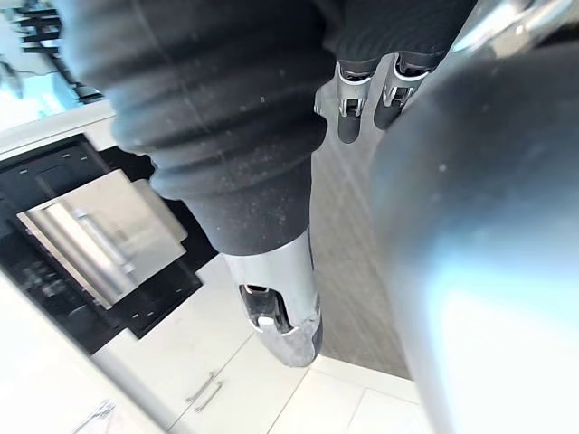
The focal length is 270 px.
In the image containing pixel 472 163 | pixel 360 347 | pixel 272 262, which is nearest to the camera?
pixel 272 262

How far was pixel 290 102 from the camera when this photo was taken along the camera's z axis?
0.050m

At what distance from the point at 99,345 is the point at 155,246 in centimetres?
41.5

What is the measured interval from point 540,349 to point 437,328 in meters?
0.028

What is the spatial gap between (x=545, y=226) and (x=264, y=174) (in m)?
0.083

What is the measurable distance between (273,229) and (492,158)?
3.21 inches

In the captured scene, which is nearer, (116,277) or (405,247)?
(405,247)

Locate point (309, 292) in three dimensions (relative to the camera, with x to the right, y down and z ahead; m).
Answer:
(0.007, 0.019, 0.077)

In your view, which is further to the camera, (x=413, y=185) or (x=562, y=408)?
(x=413, y=185)

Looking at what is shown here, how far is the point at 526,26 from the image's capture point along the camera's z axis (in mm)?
90

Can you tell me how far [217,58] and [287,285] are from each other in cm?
5.2

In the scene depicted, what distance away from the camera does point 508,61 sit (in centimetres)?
7.5

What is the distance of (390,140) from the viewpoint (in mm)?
144

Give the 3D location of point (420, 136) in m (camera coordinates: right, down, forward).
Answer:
(0.062, -0.041, 0.124)

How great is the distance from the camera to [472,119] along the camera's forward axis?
77 mm

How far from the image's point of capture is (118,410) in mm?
885

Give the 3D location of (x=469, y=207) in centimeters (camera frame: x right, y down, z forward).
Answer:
(6.2, -0.6, 9.1)

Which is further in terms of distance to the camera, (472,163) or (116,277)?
(116,277)

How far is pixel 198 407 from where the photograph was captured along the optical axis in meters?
1.035

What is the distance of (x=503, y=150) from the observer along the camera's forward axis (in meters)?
0.090

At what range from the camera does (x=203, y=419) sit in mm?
1034

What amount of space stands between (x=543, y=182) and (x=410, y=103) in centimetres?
7.9

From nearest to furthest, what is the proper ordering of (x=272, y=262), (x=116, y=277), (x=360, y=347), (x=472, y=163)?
(x=272, y=262)
(x=472, y=163)
(x=116, y=277)
(x=360, y=347)
